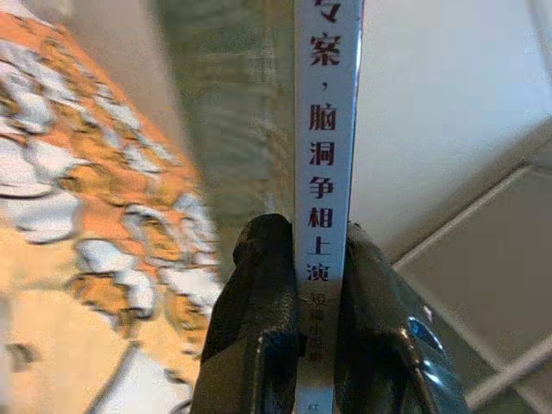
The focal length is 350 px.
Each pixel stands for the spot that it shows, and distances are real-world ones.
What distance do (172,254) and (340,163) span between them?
62.7 cm

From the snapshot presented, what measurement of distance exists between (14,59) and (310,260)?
831mm

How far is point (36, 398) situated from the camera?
0.26m

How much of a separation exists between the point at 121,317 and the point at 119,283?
0.181 feet

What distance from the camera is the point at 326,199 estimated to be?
64 mm

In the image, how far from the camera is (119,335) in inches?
15.09

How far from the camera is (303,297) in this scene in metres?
0.07

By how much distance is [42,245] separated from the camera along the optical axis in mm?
379

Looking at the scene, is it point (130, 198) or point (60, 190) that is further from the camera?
point (130, 198)

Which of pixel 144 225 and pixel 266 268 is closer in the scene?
pixel 266 268

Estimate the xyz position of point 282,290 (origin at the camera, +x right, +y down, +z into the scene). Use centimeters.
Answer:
(0.1, 1.5, 6.4)

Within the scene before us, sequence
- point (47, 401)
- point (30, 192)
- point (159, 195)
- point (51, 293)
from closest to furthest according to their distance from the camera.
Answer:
point (47, 401) < point (51, 293) < point (30, 192) < point (159, 195)

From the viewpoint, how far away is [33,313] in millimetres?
310

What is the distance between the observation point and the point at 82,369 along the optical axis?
31.5 cm

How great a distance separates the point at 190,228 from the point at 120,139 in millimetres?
280

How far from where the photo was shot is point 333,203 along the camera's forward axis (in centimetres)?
6.4

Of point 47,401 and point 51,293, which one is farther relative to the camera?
point 51,293

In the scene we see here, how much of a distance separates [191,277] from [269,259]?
59.9cm

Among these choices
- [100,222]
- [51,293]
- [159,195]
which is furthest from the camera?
[159,195]

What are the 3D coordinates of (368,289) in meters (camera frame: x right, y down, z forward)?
(0.017, 0.015, 0.064)

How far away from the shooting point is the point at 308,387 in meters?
0.08

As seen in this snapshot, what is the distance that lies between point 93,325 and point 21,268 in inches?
3.51

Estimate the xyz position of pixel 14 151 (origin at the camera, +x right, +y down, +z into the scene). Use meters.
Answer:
(-0.344, -0.075, 0.454)
